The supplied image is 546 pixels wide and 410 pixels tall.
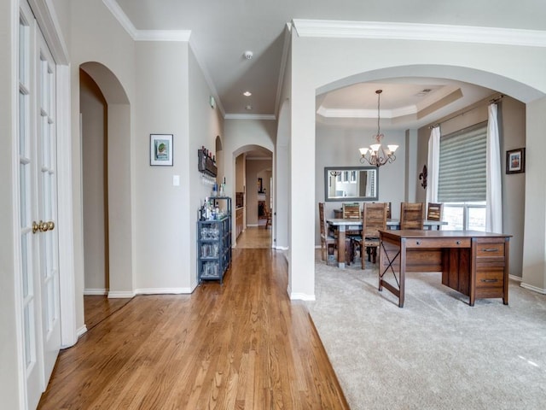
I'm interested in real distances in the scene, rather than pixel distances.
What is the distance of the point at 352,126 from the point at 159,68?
4.41 m

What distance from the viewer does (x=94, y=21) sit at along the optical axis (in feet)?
7.49

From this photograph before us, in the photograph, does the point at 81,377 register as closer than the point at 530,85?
Yes

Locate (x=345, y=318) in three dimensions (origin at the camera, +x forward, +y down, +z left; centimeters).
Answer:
(244, 105, -68)

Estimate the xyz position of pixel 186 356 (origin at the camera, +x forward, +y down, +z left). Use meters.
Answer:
(1.85, 1.07, 0.61)

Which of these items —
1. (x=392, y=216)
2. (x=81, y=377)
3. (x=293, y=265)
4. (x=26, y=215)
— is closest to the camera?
(x=26, y=215)

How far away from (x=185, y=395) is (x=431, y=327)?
2007mm

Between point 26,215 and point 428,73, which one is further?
point 428,73

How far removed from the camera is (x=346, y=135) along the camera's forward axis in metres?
6.29

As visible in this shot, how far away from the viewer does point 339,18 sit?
2.75 metres

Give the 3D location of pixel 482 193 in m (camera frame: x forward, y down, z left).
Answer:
(4.37, -0.19, -3.49)

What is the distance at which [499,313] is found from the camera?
8.27 feet

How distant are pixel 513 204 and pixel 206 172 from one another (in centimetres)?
449

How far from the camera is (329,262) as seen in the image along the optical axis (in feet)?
15.1

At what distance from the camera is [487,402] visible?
141 centimetres

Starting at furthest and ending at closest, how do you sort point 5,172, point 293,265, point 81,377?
point 293,265 > point 81,377 > point 5,172

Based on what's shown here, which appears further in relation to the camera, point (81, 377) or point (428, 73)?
point (428, 73)

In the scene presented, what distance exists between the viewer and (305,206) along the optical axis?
288 cm

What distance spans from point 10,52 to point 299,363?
7.21 ft

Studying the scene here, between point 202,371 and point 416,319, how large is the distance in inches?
75.7

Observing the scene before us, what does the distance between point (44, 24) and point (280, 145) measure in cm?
451

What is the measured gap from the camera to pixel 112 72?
101 inches

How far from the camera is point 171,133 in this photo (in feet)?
10.0
